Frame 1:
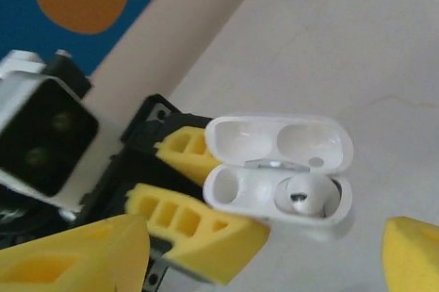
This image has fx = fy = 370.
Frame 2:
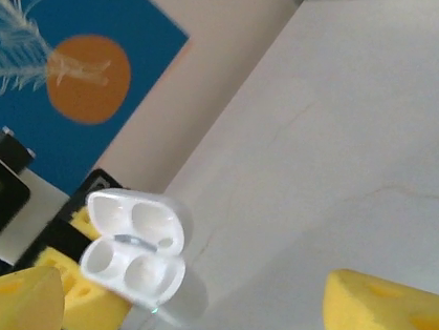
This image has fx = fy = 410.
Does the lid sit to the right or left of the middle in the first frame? right
